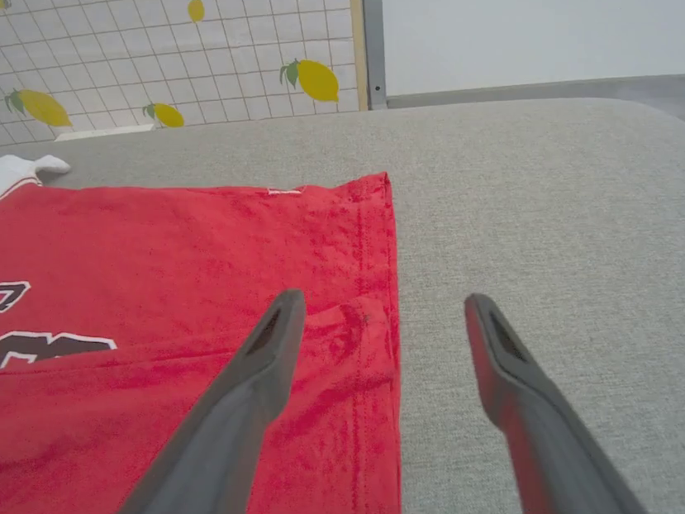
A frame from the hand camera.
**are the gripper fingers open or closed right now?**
Open, nothing between them

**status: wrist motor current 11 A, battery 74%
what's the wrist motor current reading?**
The wrist motor current is 11 A.

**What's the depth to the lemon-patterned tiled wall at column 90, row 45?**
Estimated at 813 mm.

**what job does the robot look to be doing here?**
It looks like it's handling laundry, probably about to grasp or fold the red fabric.

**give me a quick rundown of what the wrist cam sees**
A red garment or cloth with black and white markings lies on the left side of a grey surface, with a bit of white fabric at the far left. Two dark gripper fingers reach in from the bottom. Behind the surface there's a white grid-patterned panel with yellow lemons on the left and a plain pale panel on the right.

